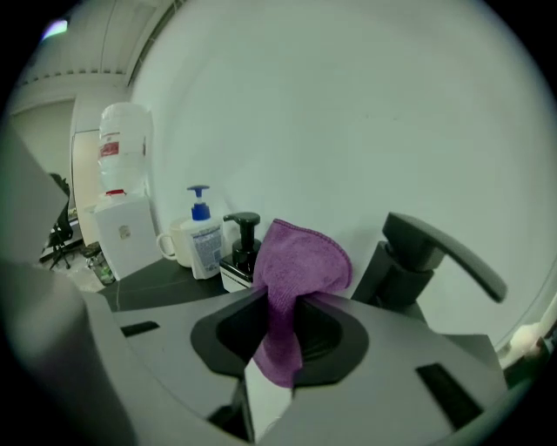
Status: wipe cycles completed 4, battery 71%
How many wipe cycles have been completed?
4 wipe cycles
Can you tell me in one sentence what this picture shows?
A gripper is holding a purple cloth in front of a counter with pump bottles, a mug and a black faucet against a pale wall.
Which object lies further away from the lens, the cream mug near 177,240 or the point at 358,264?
The cream mug near 177,240 is further.
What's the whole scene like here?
It's a wide, rounded view of a counter area beside a plain pale wall, with a purple cloth held between dark gripper fingers. Pump bottles and a mug stand on the left, and a black faucet is on the right. Further back there's a large clear water bottle on top of a white unit, with an office chair beyond it.
